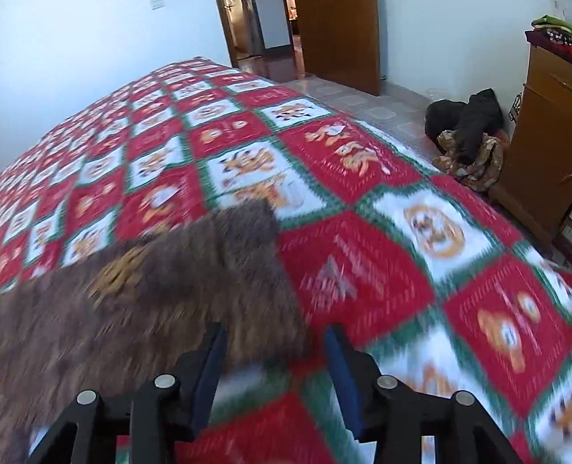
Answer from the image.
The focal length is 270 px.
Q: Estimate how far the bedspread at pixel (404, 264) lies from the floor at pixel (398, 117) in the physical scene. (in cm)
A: 173.5 centimeters.
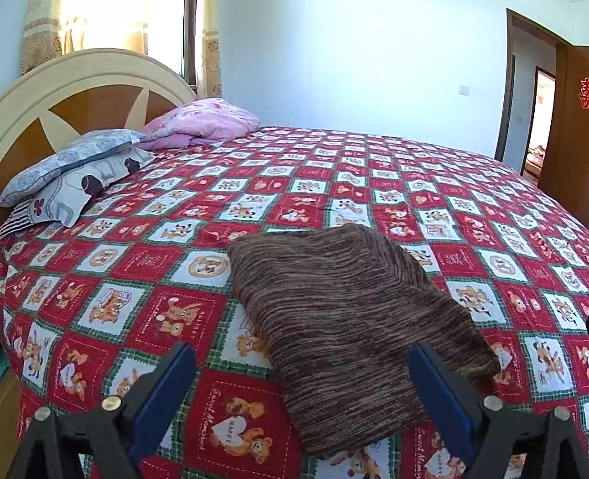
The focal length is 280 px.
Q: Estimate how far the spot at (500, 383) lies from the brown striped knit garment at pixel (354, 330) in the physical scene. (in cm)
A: 17.2 centimeters.
